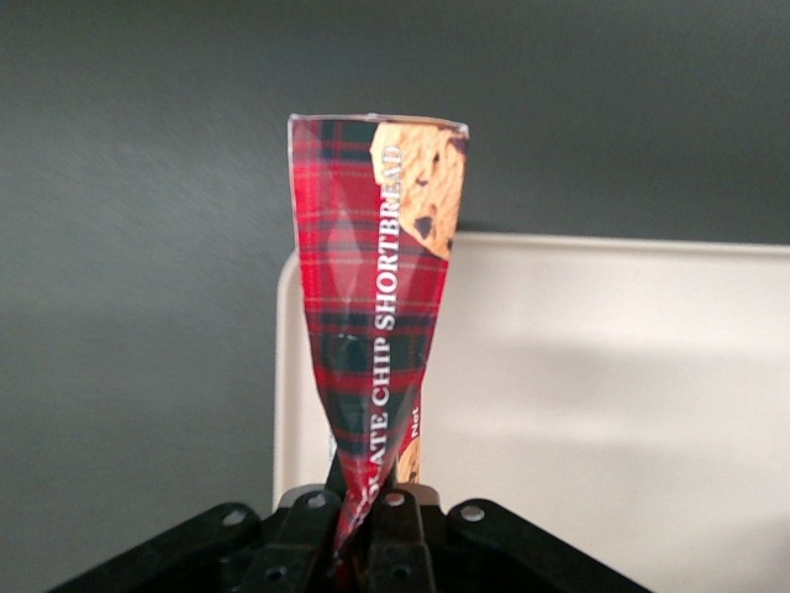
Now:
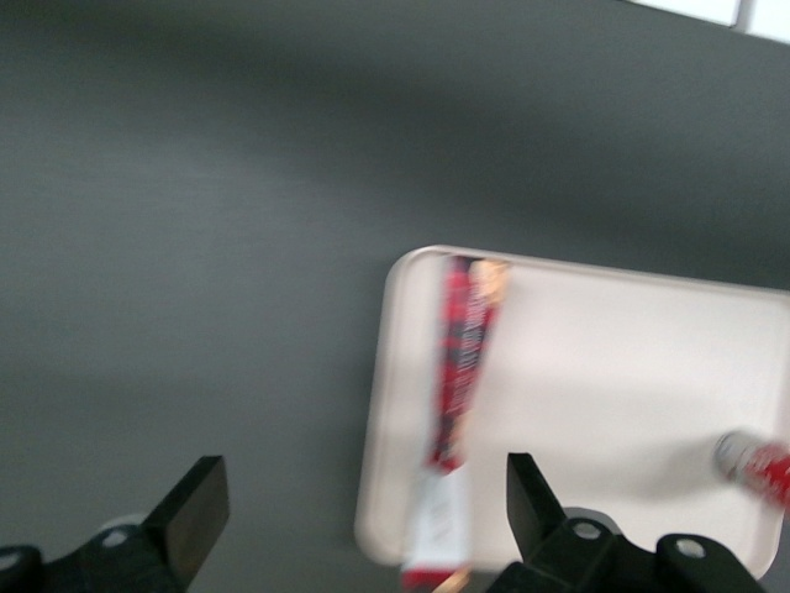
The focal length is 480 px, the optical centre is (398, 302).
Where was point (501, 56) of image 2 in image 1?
out of view
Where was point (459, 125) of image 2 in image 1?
[363, 31]
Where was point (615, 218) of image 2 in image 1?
[643, 157]
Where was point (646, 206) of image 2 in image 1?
[695, 133]
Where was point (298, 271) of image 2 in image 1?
[126, 292]
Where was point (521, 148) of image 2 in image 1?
[471, 58]
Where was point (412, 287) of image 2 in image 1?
hidden
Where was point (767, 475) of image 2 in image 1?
out of view
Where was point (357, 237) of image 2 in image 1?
[214, 231]
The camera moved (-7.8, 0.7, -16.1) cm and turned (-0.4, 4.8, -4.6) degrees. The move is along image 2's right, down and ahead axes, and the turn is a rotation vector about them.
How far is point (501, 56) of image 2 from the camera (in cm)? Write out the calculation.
Match in image 1: out of view, so can't triangulate
Estimated depth ≈ 40.1 cm
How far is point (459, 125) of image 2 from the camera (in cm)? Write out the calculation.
Match in image 1: (363, 31)
Lens distortion: small
Corrected for the turn = (363, 31) rotated by (0.4, -4.8, 4.6) degrees = (344, 21)
Disparity in x = 344 - 459 = -115 px
Pixels from centre = 344 - 398 = -54 px
Depth = (focal length × move right - pixels from centre × move ahead) / disparity = (480 × (-7.8) - (-54) × (-16.1)) / (-115) = (-3744 - 869.4) / (-115) = -4613.4 / (-115) = 40.1 cm
